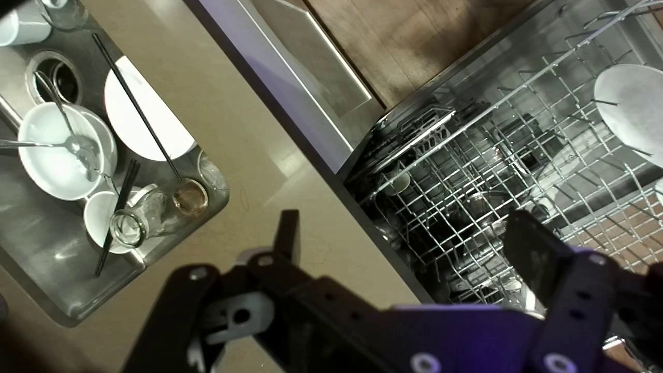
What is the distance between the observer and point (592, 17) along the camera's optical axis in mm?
908

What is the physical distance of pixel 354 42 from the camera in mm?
1233

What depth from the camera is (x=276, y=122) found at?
0.411m

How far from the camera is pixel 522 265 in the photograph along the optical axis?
0.484 ft

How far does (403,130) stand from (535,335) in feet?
3.226

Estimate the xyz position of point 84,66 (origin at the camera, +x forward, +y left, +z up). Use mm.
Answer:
(557, 365, 177)

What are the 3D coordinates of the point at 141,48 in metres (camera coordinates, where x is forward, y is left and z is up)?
(0.419, 0.212, 0.153)

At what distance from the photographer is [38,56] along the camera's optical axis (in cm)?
54.9

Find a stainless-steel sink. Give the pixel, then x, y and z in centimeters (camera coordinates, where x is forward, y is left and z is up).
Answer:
[42, 243], at (55.8, 42.8, -8.2)

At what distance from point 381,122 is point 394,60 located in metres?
0.287

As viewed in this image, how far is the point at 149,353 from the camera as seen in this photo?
0.080 metres

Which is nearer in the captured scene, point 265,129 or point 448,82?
point 265,129

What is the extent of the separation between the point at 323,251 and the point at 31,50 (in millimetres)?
522

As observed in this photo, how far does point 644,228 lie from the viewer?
1.210m

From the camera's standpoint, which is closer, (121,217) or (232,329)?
(232,329)

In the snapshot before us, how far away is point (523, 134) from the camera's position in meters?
1.043

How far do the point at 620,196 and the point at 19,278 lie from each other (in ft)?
4.267

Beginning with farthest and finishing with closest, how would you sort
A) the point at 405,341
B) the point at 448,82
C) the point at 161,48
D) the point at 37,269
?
the point at 448,82 > the point at 37,269 > the point at 161,48 > the point at 405,341
